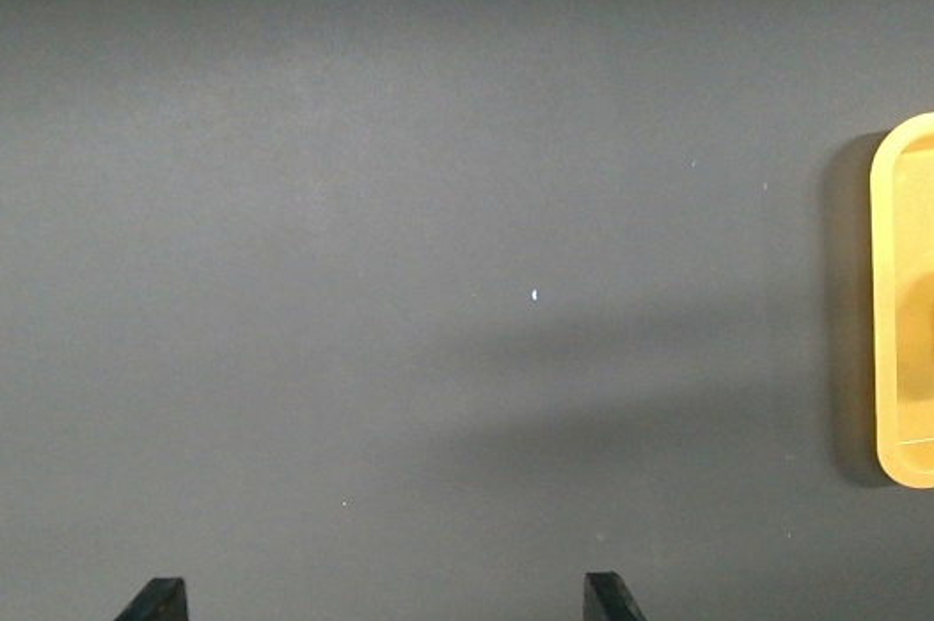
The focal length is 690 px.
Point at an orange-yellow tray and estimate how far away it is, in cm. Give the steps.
Position in the image: (933, 167)
Opposite edges: (932, 114), (932, 485)
Apparent size = 485 - 114 = 371 px
Real size ~ 26.2 cm
Distance from the camera = focal length * real size / apparent size = 690 * 26.2 / 371 = 48.7 cm
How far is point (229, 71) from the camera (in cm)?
47.8
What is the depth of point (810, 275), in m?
0.496
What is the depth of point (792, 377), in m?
0.513
